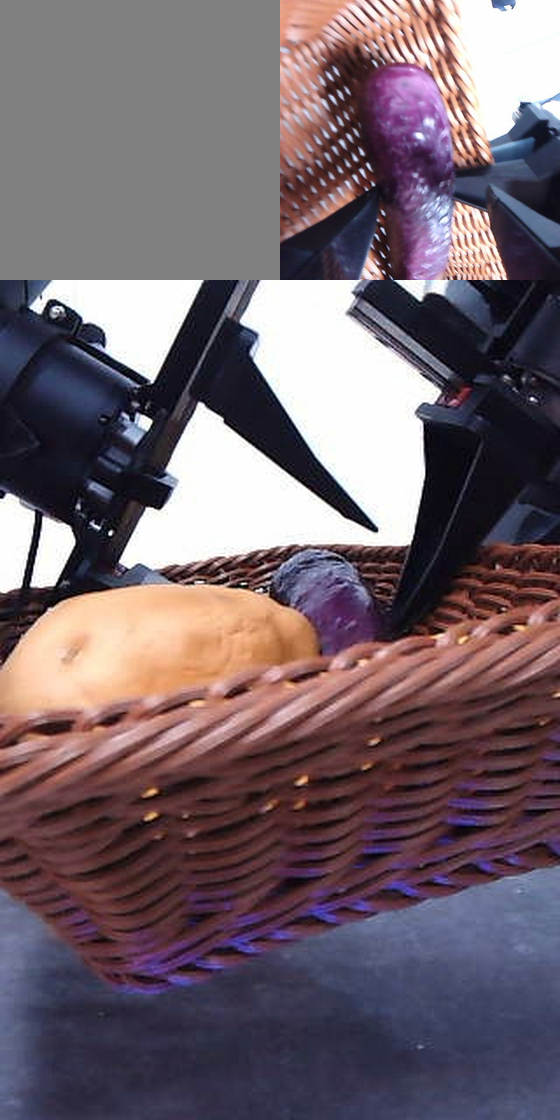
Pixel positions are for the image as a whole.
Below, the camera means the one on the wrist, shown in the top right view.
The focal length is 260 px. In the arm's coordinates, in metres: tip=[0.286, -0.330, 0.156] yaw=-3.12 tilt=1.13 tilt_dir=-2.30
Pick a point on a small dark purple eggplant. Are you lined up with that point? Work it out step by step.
Small dark purple eggplant: pixel (414, 192)
Where the gripper would land if it went straight down: (433, 193)
Error right in the image ≈ -0.028 m
Error up in the image ≈ -0.004 m
Image right, in the arm's axes = (cos(yaw), sin(yaw)) = (cos(-3.12), sin(-3.12)) = (-1.000, -0.022)
Image up, in the arm's axes = (-sin(yaw), cos(yaw)) = (0.022, -1.000)
Move = error right · image right + error up · image up = -0.028 · (-1.000, -0.022) + (-0.004) · (0.022, -1.000) = (0.028, 0.005) m
Target = tip + move = (0.286, -0.330) + (0.028, 0.005) = (0.314, -0.325) m
Length of the move = √(0.028² + 0.005²) = 0.028 m
Lined up (within 0.02 m)? 0.028 ≥ 0.02, so no
